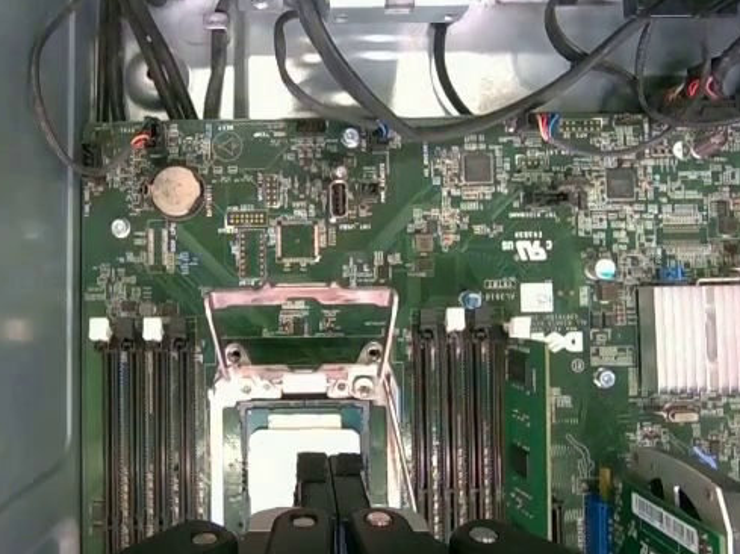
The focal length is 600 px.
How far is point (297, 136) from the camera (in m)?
0.246
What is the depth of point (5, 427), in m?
0.186
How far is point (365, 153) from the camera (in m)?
0.245
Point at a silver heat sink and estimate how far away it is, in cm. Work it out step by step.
Pixel: (704, 339)
Endpoints: (703, 286), (706, 392)
Span in pixels = √((706 - 703)² + (392 - 286)²) = 106 px
Physical span ≈ 4.1 cm
Depth = focal length · physical span / span in pixels = 600 · 4.1 / 106 = 23.2 cm
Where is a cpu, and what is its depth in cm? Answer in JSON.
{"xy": [286, 442], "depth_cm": 23.2}
